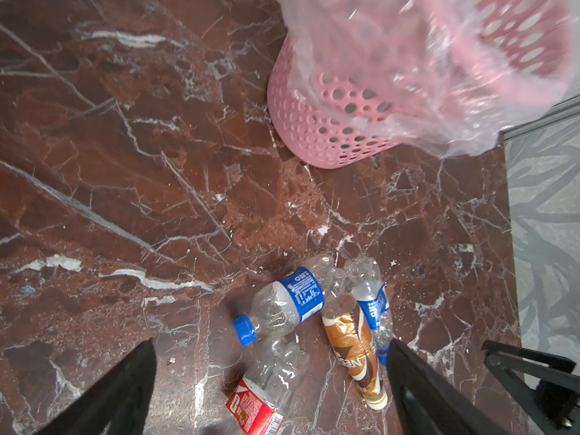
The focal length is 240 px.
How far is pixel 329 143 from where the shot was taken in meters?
0.328

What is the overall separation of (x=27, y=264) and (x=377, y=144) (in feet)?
1.333

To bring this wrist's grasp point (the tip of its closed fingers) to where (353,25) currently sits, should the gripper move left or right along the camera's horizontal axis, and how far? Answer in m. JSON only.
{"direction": "right", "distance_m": 0.053}

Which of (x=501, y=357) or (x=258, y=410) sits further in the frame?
(x=501, y=357)

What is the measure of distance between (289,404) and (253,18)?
1.732 ft

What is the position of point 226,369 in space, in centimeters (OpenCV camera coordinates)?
(-8.1, 17.8, 30.2)

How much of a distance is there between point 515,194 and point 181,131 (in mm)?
848

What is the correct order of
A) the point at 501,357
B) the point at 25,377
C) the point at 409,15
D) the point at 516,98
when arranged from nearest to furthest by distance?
the point at 409,15
the point at 516,98
the point at 25,377
the point at 501,357

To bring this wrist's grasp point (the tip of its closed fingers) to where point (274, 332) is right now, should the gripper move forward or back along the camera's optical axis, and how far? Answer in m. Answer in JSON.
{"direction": "forward", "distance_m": 0.196}

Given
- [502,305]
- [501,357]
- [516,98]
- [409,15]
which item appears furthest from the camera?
[502,305]

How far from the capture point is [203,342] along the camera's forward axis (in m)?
0.294

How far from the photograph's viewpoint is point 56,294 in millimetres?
236

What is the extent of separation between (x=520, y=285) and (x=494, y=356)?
0.507 m

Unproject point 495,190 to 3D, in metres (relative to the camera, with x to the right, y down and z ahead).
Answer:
(0.516, -0.065, 0.662)

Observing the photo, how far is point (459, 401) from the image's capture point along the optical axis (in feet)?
0.223

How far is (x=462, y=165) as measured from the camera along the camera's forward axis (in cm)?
61.2

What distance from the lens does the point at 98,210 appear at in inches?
10.40

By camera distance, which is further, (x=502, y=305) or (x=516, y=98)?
(x=502, y=305)

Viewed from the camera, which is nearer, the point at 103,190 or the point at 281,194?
the point at 103,190

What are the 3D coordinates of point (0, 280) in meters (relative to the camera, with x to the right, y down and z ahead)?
(-0.286, 0.058, 0.218)

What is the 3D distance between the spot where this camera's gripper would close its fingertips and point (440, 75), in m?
0.191

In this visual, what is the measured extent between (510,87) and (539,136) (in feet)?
2.436

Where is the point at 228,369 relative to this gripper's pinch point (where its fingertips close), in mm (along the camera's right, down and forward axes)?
(-70, 128, 209)

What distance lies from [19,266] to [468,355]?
71.9 centimetres

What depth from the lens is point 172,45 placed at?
1.093 feet

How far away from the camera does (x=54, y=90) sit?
26.1 cm

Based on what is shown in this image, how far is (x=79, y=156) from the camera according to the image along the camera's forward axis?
0.263 metres
